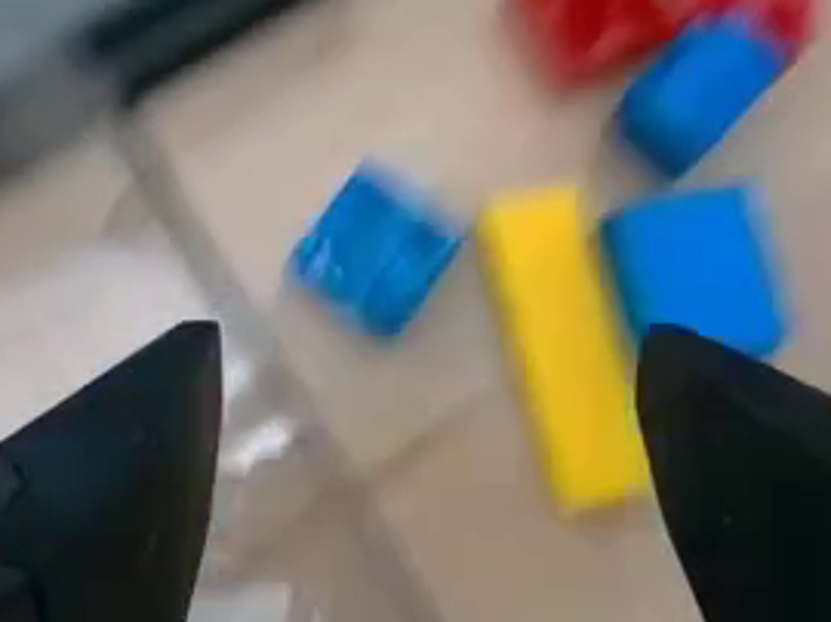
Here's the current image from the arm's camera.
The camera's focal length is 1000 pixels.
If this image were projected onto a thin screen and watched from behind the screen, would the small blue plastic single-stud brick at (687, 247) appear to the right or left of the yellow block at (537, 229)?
left
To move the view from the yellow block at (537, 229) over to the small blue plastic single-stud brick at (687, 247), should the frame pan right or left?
right
